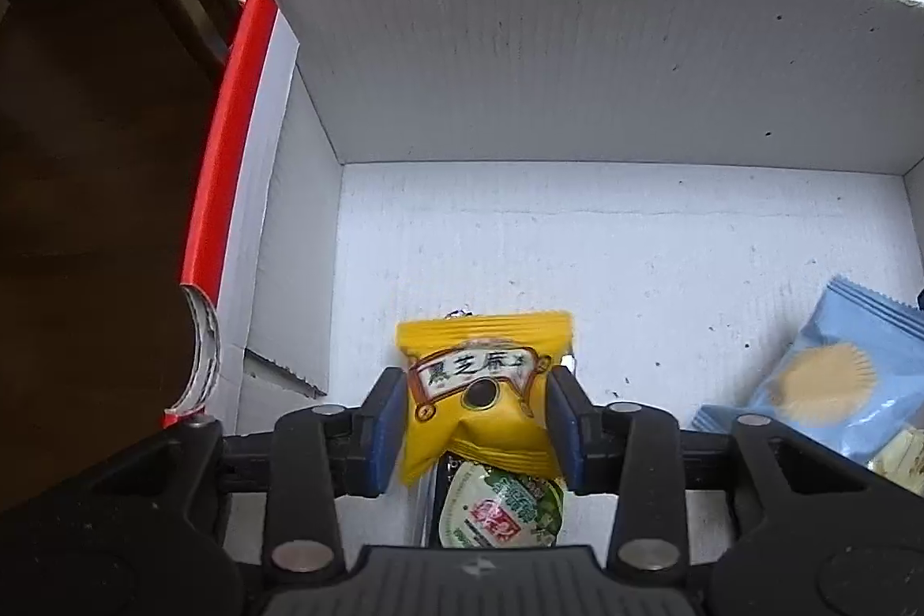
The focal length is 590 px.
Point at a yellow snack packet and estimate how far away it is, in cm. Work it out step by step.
Position in the image: (476, 375)
Opposite edges: (483, 316), (487, 464)
Apparent size = √((487 - 483)² + (464 - 316)²) = 148 px
Actual size ≈ 4.6 cm
Depth = focal length · actual size / apparent size = 590 · 4.6 / 148 = 18.3 cm
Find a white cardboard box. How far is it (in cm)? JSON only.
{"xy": [661, 150], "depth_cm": 23.5}
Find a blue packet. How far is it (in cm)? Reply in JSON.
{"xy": [910, 350], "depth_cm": 13.8}
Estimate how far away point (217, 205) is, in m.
0.13
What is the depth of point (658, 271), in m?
0.23
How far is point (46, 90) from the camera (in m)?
1.20
